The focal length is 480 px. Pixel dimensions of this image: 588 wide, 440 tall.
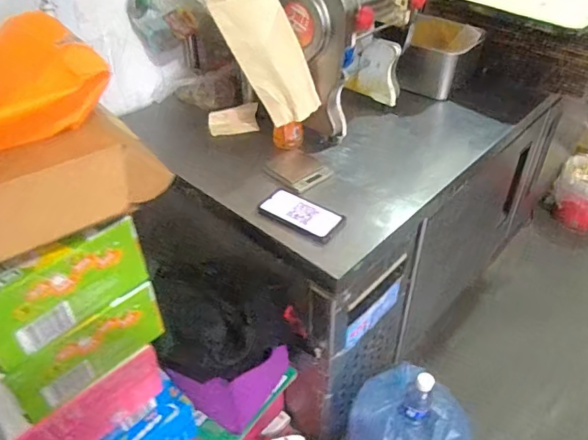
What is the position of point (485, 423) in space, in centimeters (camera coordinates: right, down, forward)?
(58.0, 61.4, 145.4)

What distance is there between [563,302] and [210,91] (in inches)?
60.81

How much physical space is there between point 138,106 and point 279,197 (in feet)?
2.087

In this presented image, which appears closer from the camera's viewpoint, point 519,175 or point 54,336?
point 54,336

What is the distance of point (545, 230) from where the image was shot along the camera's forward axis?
198.7 centimetres

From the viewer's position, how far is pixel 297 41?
1.022 metres

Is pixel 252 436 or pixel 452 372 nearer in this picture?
pixel 252 436

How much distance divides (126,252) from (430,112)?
963 mm

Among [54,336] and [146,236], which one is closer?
[54,336]

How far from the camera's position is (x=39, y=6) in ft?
3.427

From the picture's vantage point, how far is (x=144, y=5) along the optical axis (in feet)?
3.833

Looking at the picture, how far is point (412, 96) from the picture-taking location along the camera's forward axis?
1.331 meters

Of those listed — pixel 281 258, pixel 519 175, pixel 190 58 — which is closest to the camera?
pixel 281 258

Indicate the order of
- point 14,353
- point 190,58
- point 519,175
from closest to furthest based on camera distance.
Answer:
point 14,353, point 190,58, point 519,175

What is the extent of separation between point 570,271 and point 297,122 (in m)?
1.436

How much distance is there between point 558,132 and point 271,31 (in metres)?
1.784

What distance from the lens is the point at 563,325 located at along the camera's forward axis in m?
1.771

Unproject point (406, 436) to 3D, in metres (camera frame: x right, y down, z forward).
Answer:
(0.236, 0.454, 1.021)

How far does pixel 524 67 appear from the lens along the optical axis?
1.356 metres

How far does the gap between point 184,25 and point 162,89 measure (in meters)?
0.289

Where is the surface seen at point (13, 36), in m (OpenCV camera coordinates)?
(-0.320, -0.211, 0.557)

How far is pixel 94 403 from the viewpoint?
0.704 metres

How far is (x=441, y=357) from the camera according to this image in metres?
1.658
